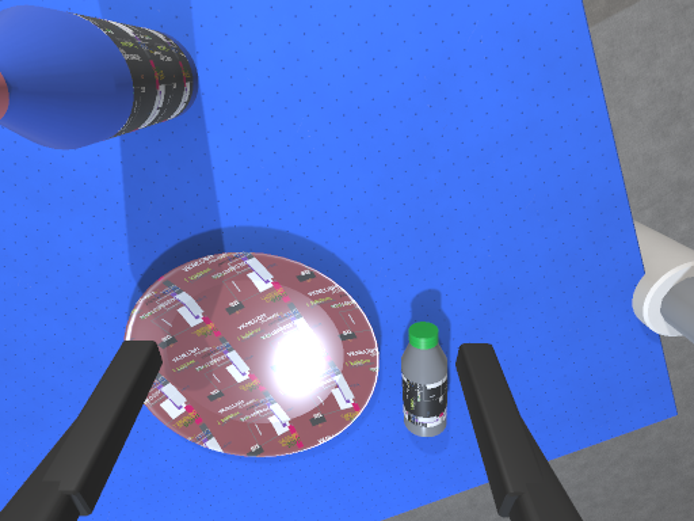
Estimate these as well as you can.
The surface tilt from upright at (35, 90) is 26°.
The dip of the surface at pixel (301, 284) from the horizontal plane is 23°.
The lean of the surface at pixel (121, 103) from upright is 1°.
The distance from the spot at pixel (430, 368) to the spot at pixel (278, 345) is 16.3cm.
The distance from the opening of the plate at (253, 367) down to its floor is 1.6cm.
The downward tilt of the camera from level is 65°.
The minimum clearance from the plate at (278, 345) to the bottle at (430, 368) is 2.3cm.
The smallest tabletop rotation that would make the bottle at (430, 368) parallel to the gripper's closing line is 84°.
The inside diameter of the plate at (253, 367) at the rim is 26.5cm.
